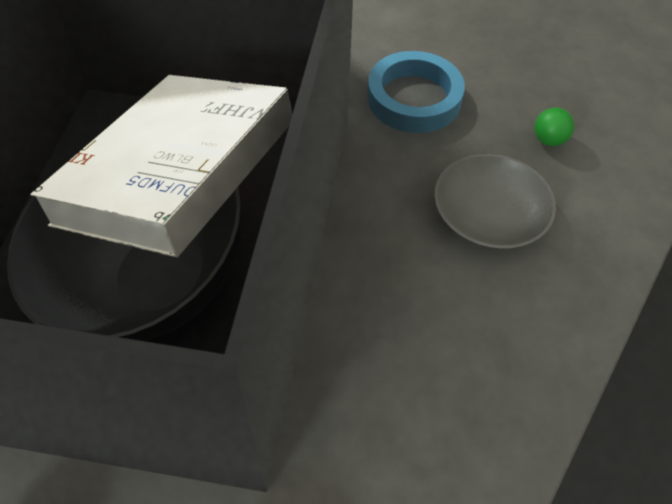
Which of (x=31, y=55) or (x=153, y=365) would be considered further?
(x=31, y=55)

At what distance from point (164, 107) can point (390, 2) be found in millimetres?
415

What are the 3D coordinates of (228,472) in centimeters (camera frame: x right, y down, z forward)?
(-7.7, 15.7, 47.7)

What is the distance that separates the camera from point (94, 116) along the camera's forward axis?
721 millimetres

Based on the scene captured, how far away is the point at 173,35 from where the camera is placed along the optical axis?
66.2cm

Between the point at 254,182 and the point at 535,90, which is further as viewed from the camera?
the point at 535,90

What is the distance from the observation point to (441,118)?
2.326ft

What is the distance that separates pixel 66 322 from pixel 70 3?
32.0 cm

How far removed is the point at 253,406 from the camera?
0.39m

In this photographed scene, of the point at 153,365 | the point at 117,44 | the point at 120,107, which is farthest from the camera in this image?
the point at 120,107

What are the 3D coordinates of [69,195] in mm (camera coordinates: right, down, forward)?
(-188, -40, 472)

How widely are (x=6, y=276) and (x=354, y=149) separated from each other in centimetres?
35.7

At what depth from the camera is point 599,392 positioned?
55.5 centimetres

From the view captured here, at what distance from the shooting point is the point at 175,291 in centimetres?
58.2

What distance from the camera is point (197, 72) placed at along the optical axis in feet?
2.29

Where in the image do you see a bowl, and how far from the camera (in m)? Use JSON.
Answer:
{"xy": [495, 201], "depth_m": 0.663}

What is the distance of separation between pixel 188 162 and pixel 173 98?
102 millimetres

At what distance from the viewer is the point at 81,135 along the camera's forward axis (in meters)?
0.70
